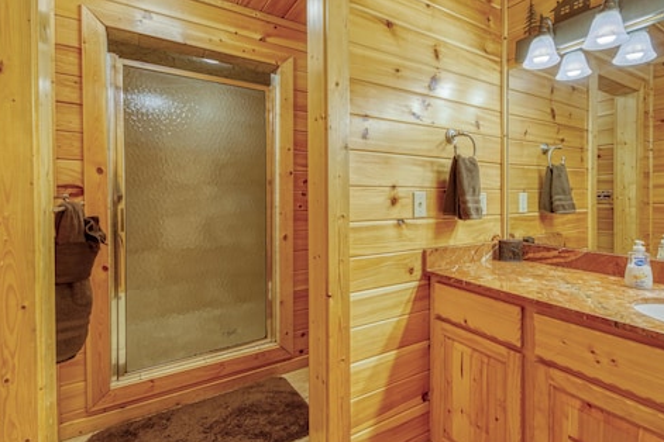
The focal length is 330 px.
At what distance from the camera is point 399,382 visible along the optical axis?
1508 mm

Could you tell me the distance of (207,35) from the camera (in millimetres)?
1962

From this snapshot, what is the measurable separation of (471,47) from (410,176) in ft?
2.61

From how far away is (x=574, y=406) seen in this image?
3.39ft

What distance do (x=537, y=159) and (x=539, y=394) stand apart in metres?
1.15

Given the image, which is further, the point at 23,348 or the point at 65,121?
the point at 65,121

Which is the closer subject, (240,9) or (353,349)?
(353,349)

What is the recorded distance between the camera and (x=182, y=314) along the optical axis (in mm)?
2163

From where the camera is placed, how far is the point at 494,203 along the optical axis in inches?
68.3

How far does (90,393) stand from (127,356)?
0.70ft

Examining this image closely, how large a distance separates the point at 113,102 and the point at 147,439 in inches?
69.1

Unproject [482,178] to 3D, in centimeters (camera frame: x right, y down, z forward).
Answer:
(80, -23, 168)

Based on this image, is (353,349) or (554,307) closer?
(554,307)

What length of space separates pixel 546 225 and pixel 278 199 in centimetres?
162

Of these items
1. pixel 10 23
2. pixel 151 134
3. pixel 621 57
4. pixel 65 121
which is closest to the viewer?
pixel 10 23

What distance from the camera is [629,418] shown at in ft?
2.95

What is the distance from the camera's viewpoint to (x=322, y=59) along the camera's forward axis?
1.22 m

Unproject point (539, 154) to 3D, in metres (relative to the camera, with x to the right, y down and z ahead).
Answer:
(1.12, -0.36, 1.68)

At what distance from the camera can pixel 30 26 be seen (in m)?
0.83

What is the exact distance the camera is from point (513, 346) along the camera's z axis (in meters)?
1.19

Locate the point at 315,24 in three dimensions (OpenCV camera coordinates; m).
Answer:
(-0.06, -0.77, 1.25)

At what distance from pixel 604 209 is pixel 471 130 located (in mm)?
700

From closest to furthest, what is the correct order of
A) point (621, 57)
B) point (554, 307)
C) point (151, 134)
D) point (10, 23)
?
point (10, 23) < point (554, 307) < point (621, 57) < point (151, 134)
